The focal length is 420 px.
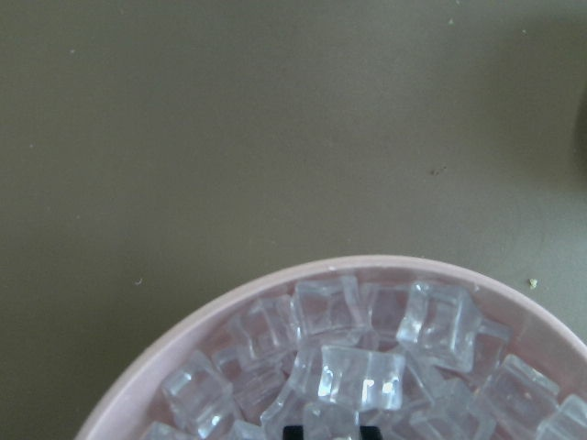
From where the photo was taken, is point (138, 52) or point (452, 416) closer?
point (452, 416)

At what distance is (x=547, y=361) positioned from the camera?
0.152m

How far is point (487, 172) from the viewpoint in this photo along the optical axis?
24.4cm

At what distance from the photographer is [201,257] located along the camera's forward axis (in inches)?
8.71

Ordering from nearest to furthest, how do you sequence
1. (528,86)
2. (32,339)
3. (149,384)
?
(149,384) < (32,339) < (528,86)

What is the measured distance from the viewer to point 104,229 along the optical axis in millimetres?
216

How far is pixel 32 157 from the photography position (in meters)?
0.214

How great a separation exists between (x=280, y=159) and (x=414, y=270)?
10.6 centimetres

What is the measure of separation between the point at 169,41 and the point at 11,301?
0.507ft

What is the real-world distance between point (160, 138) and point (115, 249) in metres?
0.062

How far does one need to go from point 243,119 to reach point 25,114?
110mm

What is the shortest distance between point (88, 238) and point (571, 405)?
0.720 ft

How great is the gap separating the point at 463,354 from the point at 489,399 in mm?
21

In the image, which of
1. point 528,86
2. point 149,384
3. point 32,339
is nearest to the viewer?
point 149,384

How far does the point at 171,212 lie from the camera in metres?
0.221

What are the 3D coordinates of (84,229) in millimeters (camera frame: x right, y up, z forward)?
(-106, -6, 215)

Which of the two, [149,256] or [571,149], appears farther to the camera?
[571,149]

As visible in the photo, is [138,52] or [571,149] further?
[571,149]

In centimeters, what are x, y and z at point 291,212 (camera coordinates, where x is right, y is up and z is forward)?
(-0.2, 0.3, 22.9)

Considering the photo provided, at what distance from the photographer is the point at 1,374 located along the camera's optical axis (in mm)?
206

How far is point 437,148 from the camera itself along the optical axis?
24.1 centimetres

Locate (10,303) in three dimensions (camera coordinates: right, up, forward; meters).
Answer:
(-0.140, -0.042, 0.208)

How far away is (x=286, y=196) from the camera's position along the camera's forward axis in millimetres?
229
